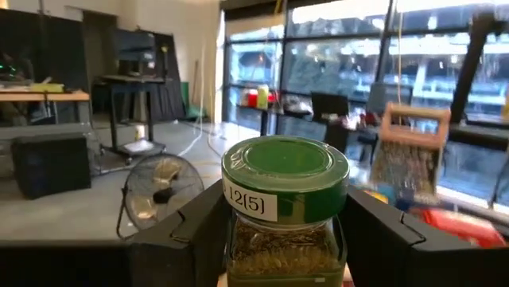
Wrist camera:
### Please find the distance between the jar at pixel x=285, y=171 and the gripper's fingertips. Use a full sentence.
The distance separating the jar at pixel x=285, y=171 from the fingertips is 2.8 centimetres.

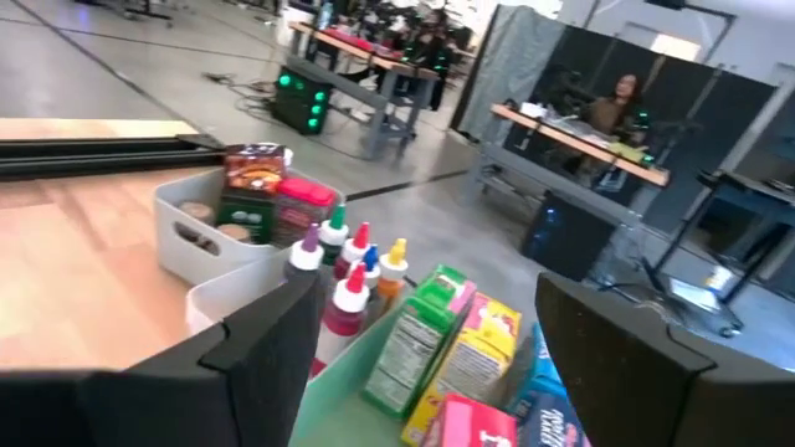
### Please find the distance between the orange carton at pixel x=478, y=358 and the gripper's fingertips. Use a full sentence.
The distance separating the orange carton at pixel x=478, y=358 from the fingertips is 19.7 centimetres.

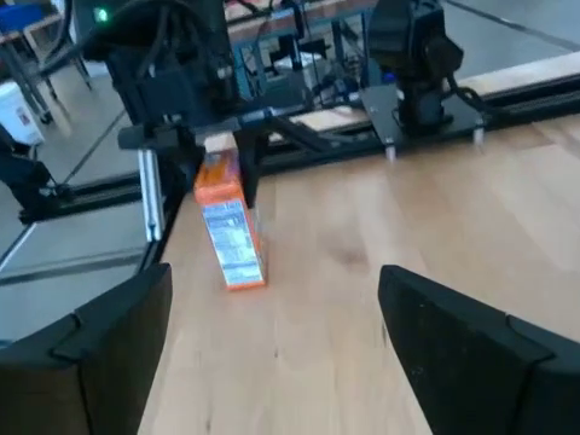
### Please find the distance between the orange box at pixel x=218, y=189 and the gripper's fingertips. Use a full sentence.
The distance separating the orange box at pixel x=218, y=189 from the fingertips is 21.9 centimetres.

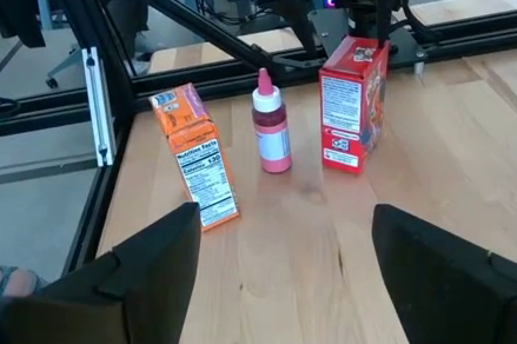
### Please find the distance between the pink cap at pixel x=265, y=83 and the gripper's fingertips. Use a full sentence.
The distance separating the pink cap at pixel x=265, y=83 from the fingertips is 26.7 centimetres.

